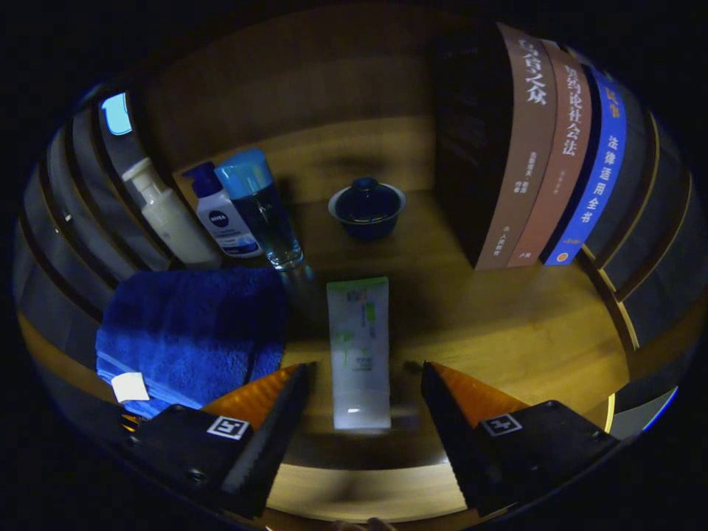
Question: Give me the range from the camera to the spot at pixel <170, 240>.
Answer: approximately 206mm

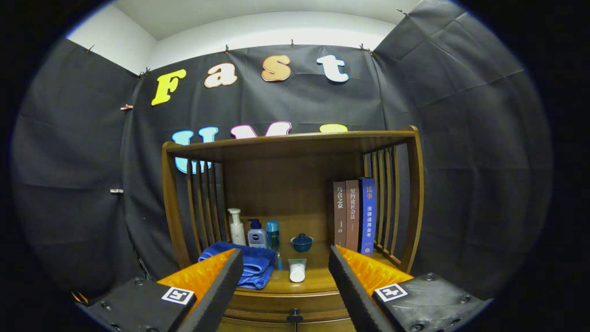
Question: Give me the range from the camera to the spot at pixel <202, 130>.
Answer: approximately 1050mm

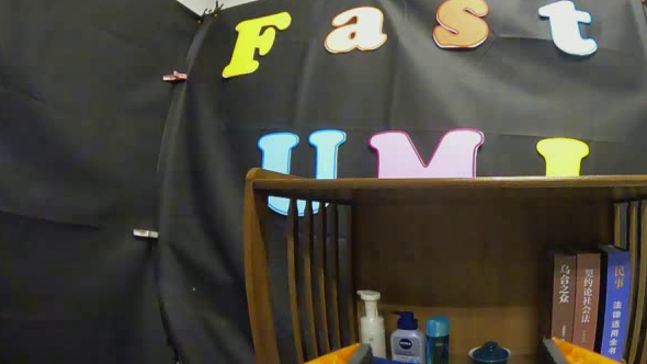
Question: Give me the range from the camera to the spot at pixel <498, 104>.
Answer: approximately 980mm

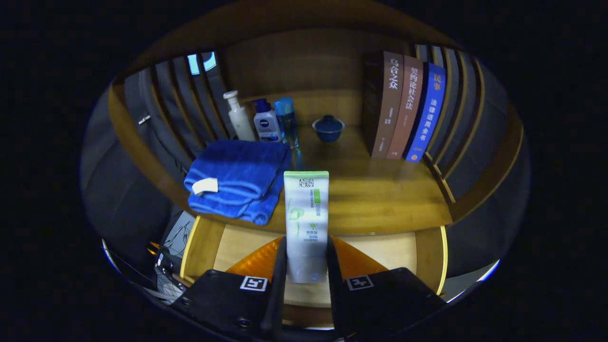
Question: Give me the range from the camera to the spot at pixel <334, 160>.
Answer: approximately 335mm

